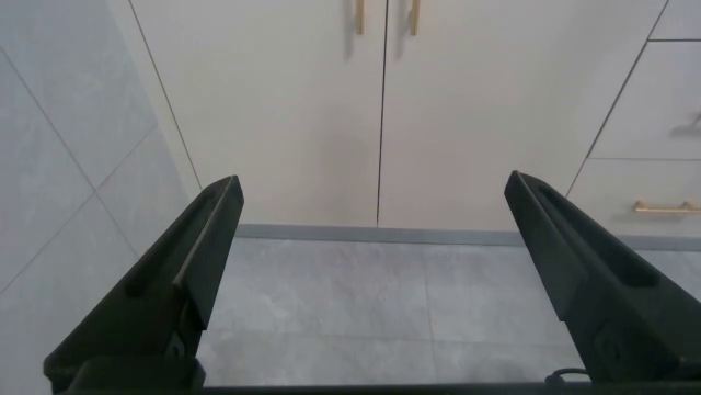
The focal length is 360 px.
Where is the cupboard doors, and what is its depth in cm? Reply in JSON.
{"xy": [274, 110], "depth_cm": 68.4}
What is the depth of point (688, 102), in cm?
64.2
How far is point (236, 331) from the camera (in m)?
0.828
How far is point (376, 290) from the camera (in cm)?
90.8
